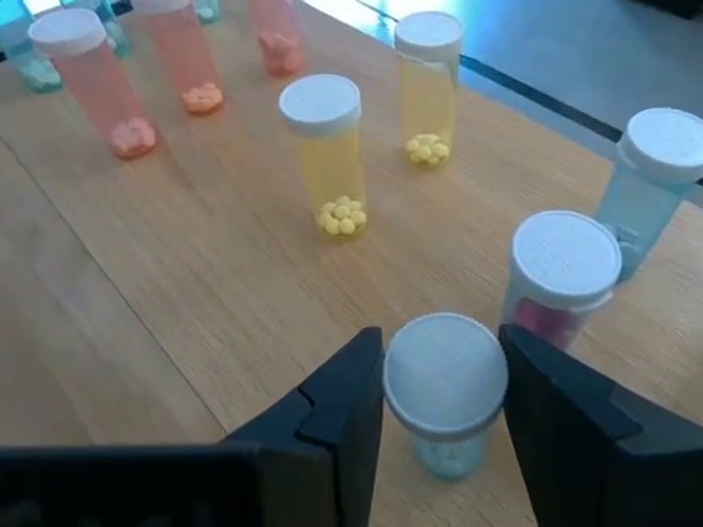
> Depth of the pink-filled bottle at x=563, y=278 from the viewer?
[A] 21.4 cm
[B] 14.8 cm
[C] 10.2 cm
[C]
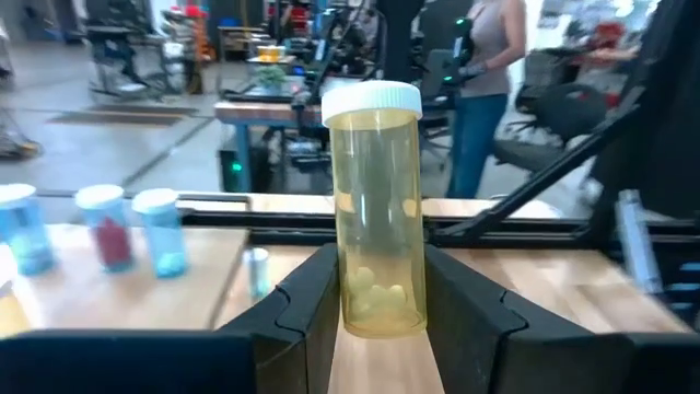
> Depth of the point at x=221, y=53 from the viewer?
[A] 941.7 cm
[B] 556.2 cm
[B]
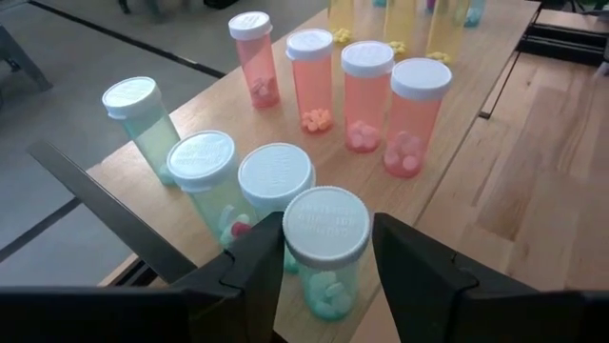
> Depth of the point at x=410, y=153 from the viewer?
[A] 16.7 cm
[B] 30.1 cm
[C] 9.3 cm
[A]
